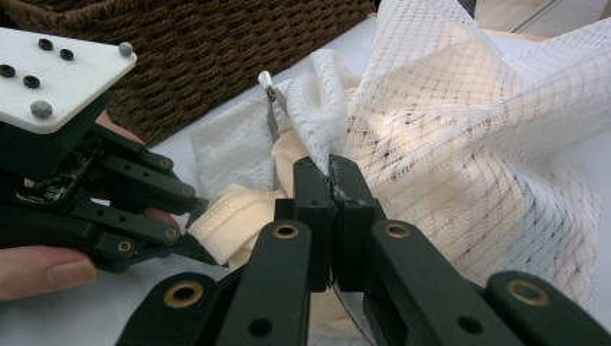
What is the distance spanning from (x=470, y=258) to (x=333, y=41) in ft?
1.13

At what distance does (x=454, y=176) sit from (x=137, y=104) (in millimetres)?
262

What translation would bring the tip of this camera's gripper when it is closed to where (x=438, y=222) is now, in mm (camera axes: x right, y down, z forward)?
(51, 16, 27)

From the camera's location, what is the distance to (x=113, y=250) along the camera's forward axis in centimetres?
14.2

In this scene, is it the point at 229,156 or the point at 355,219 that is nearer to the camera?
the point at 355,219

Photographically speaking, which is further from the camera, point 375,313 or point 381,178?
point 381,178

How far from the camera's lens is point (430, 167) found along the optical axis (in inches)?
5.59

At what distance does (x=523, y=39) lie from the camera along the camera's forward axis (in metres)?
0.34

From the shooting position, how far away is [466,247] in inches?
5.49

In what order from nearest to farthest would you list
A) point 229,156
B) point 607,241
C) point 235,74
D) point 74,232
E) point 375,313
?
point 375,313 → point 74,232 → point 607,241 → point 229,156 → point 235,74

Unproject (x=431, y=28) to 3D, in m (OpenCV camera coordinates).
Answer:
(0.082, -0.094, 0.202)

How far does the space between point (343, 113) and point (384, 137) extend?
0.02 meters

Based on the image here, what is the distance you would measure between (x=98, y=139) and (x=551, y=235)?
0.784 ft

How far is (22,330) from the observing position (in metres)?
0.19

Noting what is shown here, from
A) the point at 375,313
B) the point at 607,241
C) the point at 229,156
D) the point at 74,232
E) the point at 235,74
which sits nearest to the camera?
the point at 375,313

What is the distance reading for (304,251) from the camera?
66 millimetres

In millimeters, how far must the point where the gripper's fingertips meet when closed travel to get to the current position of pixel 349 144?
45

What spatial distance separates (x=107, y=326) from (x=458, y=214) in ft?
0.66

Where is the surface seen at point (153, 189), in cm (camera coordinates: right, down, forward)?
(-8.5, 1.0, 17.6)

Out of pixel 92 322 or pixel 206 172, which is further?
pixel 206 172

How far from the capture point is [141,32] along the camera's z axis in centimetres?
25.5

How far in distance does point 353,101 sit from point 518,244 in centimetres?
10.6

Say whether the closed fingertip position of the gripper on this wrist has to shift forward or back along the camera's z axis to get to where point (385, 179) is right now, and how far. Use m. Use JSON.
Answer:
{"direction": "forward", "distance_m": 0.024}

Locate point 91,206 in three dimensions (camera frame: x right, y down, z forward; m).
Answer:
(-0.101, 0.016, 0.147)

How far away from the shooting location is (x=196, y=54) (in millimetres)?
292

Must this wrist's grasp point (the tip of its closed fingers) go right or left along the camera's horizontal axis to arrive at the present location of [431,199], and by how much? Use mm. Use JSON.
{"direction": "right", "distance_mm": 48}

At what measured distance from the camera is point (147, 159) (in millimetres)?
183
